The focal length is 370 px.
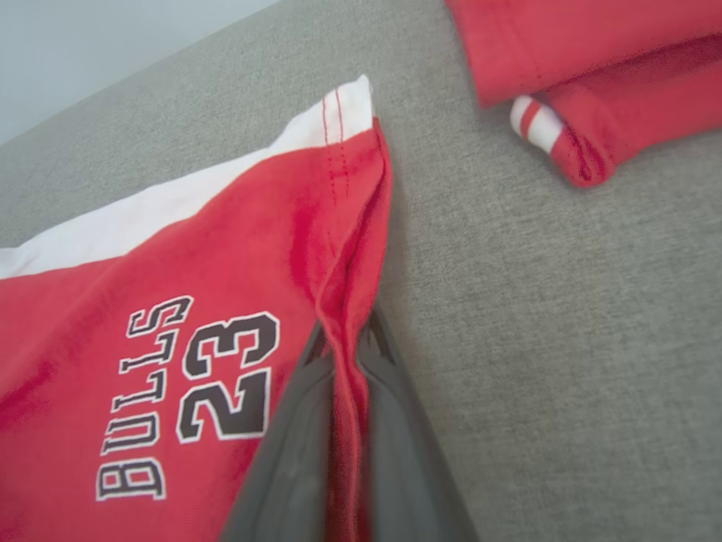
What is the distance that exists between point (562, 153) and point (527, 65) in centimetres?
2.9

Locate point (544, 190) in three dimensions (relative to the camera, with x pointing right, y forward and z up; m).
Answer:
(0.061, 0.124, 0.027)

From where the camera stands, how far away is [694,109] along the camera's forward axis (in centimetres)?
10.8

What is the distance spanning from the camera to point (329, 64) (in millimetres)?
203

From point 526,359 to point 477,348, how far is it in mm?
14

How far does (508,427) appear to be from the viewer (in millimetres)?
97

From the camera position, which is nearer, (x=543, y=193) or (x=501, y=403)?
(x=501, y=403)

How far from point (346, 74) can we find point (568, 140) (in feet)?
0.39

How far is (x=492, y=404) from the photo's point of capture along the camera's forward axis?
10.1 cm

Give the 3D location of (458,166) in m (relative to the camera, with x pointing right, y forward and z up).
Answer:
(0.036, 0.140, 0.039)

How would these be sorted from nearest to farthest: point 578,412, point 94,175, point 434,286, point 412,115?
point 578,412 < point 434,286 < point 412,115 < point 94,175

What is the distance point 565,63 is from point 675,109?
3.5cm

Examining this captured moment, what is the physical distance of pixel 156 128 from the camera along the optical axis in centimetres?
24.0

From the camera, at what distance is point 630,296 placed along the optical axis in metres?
0.10

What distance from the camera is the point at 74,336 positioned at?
14.2cm

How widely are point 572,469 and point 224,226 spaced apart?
0.431 feet

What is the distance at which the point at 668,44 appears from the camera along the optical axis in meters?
0.11

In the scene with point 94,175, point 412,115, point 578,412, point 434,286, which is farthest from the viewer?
point 94,175

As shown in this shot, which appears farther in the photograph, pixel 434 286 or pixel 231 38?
pixel 231 38

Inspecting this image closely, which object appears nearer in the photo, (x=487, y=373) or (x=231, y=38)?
(x=487, y=373)

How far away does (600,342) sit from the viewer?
0.10 m

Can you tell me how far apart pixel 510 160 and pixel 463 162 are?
0.053 feet

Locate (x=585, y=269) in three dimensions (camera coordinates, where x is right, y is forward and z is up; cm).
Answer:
(6.7, 10.8, 0.1)
